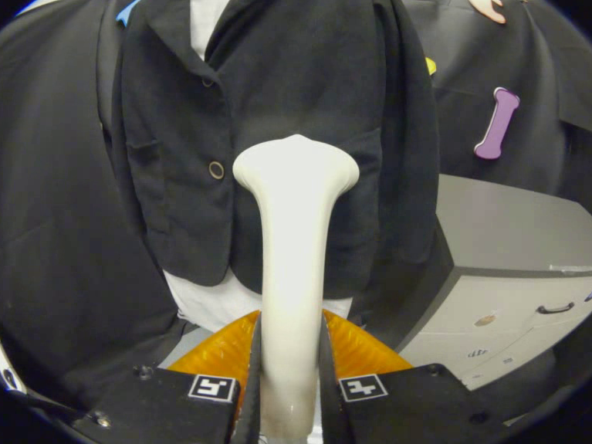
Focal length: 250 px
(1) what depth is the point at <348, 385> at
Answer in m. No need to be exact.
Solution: 0.06m.
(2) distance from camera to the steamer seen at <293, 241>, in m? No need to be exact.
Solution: 0.14m.
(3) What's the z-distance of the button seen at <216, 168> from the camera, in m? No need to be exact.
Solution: 0.28m.
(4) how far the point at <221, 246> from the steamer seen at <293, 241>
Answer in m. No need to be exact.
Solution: 0.21m.
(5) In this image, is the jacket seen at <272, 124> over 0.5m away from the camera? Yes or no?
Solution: No.
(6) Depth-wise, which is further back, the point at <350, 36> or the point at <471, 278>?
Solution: The point at <471, 278>.
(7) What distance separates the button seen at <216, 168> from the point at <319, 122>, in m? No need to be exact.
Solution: 0.13m.
